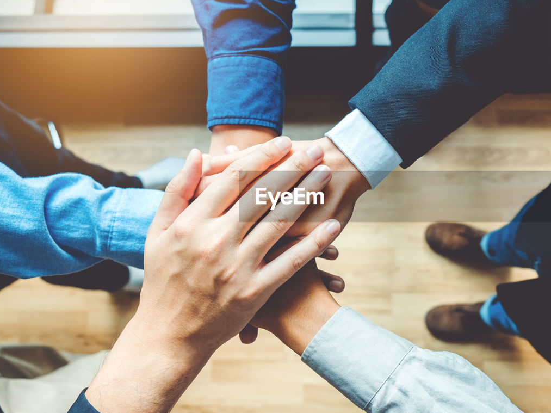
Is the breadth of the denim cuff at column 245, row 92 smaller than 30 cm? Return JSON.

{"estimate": true}

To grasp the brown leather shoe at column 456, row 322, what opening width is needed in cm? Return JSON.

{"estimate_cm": 8.6}

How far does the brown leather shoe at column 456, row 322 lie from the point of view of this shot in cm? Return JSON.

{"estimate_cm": 102.5}

